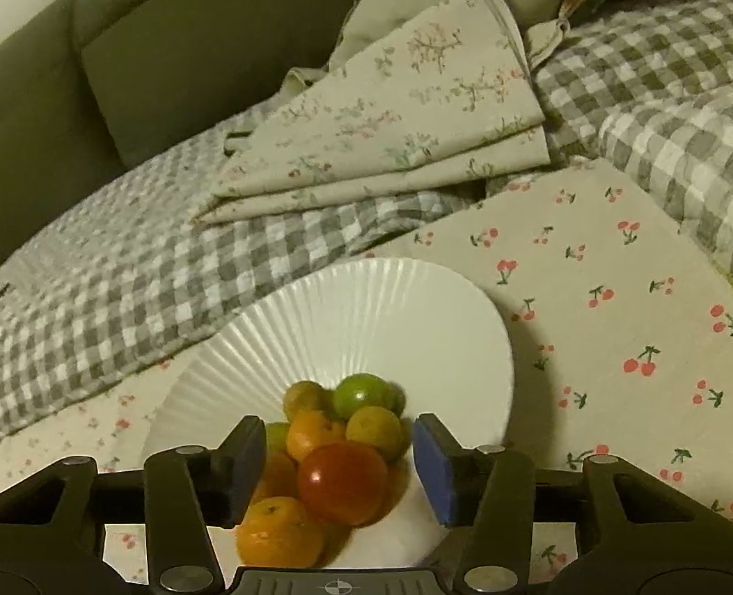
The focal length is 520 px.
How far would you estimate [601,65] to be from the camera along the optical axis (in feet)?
1.149

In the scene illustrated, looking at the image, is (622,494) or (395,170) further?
(395,170)

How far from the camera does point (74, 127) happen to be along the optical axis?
0.840m

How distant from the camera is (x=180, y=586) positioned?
0.176ft

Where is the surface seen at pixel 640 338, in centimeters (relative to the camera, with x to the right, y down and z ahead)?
(12.3, 1.8, 20.9)

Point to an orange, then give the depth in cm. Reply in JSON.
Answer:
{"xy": [280, 532], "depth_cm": 18.7}

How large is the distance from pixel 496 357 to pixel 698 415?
0.091 m

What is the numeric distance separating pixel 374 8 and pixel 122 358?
0.488 m

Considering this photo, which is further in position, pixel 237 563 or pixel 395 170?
pixel 395 170

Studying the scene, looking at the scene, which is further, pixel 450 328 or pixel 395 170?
pixel 395 170

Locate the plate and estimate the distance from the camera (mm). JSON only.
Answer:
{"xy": [353, 302], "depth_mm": 305}

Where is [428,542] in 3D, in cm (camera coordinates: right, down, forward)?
(2.2, 8.6, 16.7)

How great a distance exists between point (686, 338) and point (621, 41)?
290 mm

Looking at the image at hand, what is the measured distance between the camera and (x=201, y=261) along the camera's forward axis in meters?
0.416

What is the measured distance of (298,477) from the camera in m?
0.206

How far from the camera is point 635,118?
11.21 inches

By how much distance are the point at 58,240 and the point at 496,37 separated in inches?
27.62

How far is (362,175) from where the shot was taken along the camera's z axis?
385 millimetres

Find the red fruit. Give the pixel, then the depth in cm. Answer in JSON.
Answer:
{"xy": [343, 483], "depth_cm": 19.8}

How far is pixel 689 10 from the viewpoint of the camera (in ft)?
1.140
